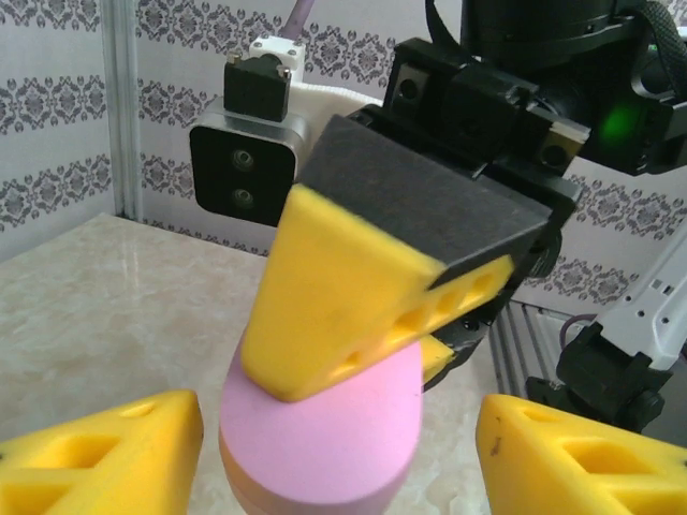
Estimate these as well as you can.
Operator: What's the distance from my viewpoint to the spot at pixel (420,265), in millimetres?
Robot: It's roughly 78 millimetres from the lens.
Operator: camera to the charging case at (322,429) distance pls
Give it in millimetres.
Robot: It's 79 millimetres away.
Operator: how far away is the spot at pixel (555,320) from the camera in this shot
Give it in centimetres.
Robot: Depth: 71.8 centimetres.
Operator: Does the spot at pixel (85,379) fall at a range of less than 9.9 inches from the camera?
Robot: No.
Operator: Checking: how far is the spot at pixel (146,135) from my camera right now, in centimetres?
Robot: That's 77.7 centimetres.
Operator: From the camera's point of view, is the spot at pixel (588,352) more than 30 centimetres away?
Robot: Yes.
